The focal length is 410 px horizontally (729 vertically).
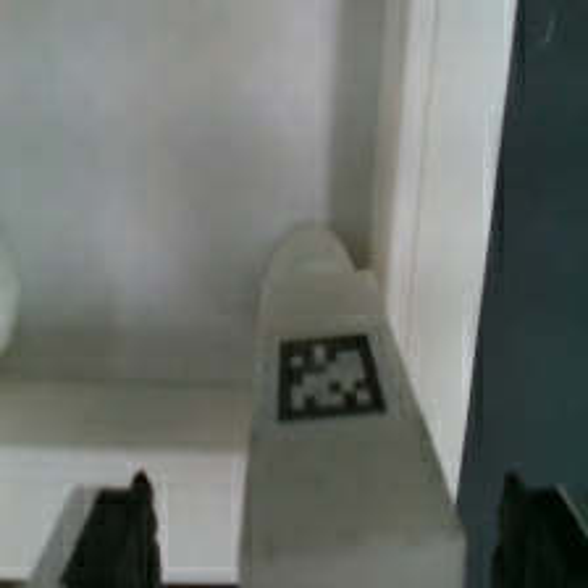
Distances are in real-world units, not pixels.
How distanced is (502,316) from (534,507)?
0.281 ft

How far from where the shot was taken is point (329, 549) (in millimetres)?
60

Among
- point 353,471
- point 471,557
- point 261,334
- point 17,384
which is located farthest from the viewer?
point 471,557

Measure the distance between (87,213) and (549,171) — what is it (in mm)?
155

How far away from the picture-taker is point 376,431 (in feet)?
0.24

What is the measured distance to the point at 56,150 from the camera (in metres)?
0.13

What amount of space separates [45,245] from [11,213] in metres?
0.01

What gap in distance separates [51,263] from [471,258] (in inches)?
5.18

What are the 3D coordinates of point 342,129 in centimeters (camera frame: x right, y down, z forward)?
(1.4, -2.9, 13.4)

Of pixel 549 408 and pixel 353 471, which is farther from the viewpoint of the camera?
pixel 549 408

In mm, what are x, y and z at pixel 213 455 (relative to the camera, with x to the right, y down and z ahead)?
(-26, 28, 125)

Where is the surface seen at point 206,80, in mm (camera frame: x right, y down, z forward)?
(-29, -37, 129)

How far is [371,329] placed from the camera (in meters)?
0.10

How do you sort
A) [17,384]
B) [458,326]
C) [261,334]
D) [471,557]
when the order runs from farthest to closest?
1. [471,557]
2. [17,384]
3. [458,326]
4. [261,334]

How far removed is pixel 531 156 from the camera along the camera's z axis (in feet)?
0.47

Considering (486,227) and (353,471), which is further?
(486,227)

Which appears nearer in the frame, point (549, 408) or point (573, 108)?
point (573, 108)

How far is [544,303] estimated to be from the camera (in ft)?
0.50

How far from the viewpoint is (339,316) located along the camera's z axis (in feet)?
0.33

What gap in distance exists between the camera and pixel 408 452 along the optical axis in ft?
0.23

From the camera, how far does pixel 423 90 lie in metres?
0.11

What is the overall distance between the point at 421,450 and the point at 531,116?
102mm
